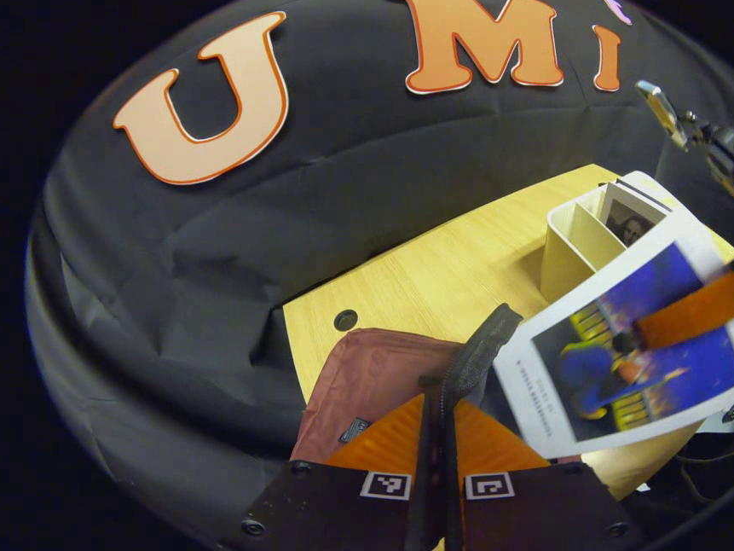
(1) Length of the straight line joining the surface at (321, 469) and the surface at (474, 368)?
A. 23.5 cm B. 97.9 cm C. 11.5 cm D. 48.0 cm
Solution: C
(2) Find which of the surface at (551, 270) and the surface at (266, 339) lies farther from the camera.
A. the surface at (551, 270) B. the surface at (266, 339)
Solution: B
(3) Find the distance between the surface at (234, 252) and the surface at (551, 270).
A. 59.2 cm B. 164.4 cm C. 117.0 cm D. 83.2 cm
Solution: A
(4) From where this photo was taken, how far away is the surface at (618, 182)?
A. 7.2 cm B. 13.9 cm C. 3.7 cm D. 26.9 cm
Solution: D
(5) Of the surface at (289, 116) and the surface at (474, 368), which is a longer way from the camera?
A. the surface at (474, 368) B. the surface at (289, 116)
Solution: B
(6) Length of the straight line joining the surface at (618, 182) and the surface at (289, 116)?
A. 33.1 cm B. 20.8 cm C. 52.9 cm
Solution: C
